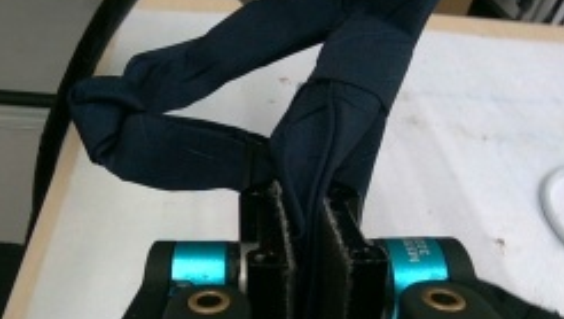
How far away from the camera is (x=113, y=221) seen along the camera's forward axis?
10.64 inches

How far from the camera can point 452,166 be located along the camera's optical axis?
14.21 inches

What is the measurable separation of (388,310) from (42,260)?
216mm

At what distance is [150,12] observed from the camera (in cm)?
49.2

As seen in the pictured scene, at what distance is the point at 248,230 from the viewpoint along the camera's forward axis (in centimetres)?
9.1

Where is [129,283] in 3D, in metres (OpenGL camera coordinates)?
(-0.076, -0.062, -0.239)

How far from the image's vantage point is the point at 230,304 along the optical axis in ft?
0.218

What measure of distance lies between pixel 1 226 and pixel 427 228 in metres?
0.994

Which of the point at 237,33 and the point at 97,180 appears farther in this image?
the point at 97,180

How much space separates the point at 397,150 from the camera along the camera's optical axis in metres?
0.366

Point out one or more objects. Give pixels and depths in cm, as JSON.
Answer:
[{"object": "cloth", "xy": [306, 145], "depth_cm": 10.5}]

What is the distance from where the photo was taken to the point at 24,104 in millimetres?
1317

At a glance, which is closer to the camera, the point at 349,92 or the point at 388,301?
the point at 388,301

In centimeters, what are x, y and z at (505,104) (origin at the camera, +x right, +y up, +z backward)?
(18.9, 4.6, -44.4)

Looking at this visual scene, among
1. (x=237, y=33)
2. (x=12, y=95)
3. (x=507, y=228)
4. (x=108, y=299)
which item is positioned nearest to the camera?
(x=237, y=33)

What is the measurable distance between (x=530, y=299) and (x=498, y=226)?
0.055 metres

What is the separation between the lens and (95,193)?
28.6cm
